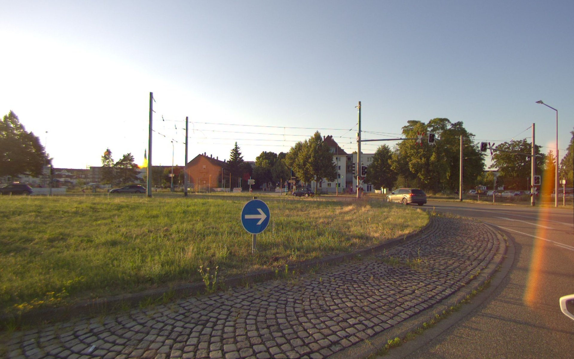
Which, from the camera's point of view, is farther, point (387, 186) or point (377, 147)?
point (387, 186)

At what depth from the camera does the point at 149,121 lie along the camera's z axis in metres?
24.5

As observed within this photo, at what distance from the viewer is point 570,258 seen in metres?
6.20

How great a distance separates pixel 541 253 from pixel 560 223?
840 cm

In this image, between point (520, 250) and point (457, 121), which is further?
point (457, 121)

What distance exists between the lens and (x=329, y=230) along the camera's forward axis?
24.4ft

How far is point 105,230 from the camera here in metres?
6.74

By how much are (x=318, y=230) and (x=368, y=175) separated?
48.3 m

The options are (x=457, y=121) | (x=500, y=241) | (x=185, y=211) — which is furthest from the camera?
(x=457, y=121)

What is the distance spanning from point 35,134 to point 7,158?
598cm

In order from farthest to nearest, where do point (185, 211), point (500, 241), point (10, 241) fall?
point (185, 211) → point (500, 241) → point (10, 241)

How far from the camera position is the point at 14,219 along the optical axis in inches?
326

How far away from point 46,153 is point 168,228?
7161cm

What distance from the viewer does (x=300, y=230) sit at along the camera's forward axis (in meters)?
7.43

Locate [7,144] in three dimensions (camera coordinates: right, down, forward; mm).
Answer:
(-52859, -6616, 55254)

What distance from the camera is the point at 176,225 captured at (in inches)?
293

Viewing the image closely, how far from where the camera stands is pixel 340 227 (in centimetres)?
816

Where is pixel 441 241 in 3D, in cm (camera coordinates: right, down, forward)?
(375, 141, 727)

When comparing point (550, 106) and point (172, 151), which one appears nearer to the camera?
point (550, 106)

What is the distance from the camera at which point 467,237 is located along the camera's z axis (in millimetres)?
7951

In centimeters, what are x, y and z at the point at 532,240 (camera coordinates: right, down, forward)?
(679, 158, 821)

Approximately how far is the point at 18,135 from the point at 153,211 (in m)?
64.2

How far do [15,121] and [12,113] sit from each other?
180cm
